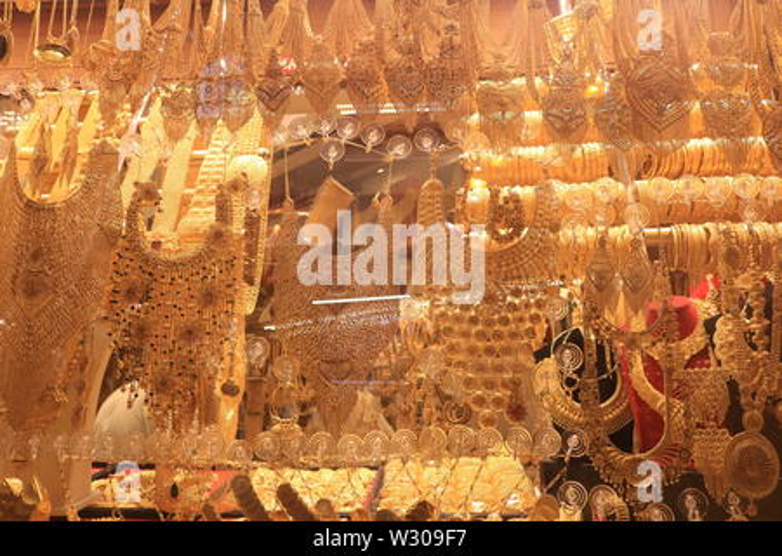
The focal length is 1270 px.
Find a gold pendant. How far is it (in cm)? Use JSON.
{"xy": [449, 72], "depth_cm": 161.9}
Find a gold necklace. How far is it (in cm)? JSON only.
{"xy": [178, 315], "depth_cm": 168.7}
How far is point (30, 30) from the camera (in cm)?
185.2
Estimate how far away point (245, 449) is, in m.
1.671
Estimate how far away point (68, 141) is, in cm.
179.8
